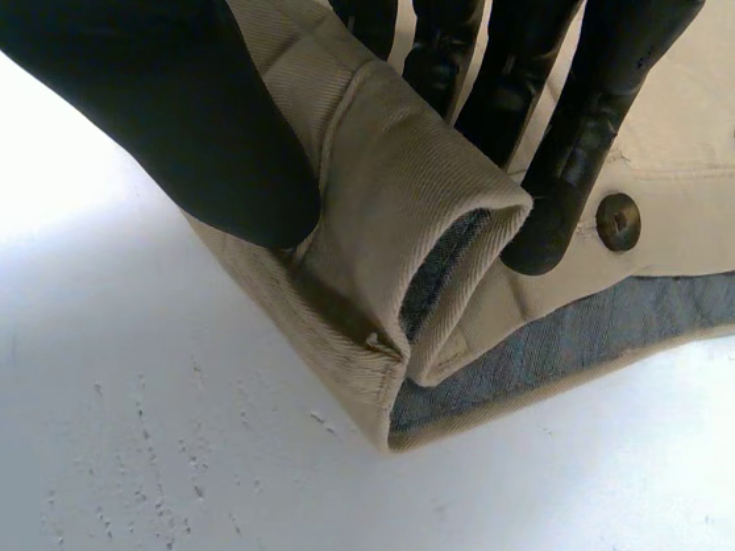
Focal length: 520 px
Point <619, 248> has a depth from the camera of 0.163 metres.
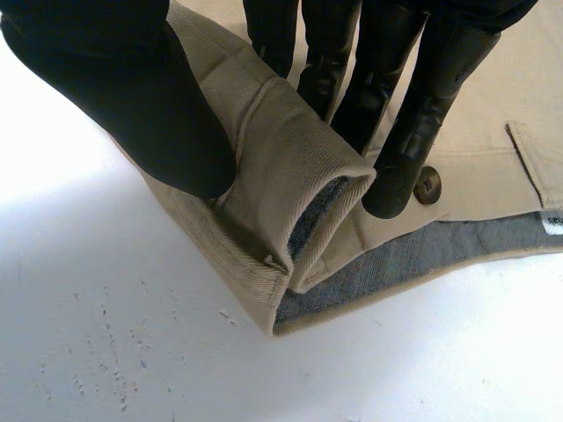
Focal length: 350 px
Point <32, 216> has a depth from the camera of 0.123 metres.
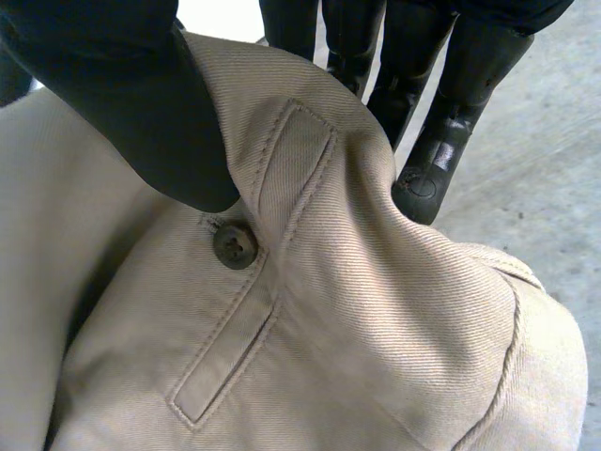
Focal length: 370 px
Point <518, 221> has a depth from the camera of 0.570 metres.
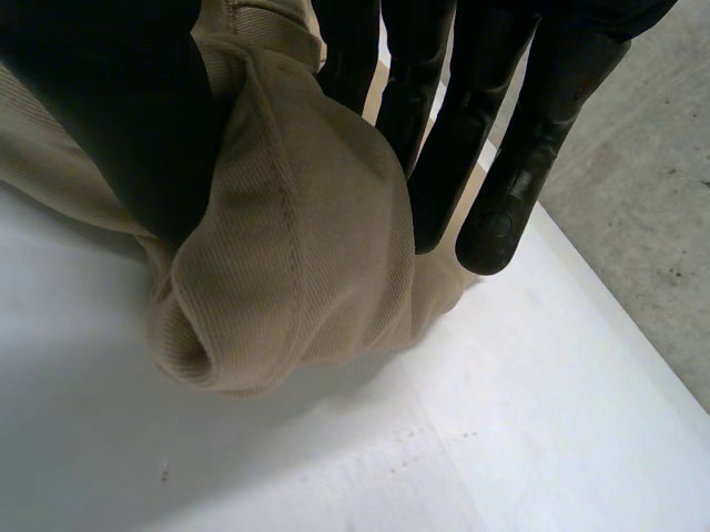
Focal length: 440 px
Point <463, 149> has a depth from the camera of 0.127 metres.
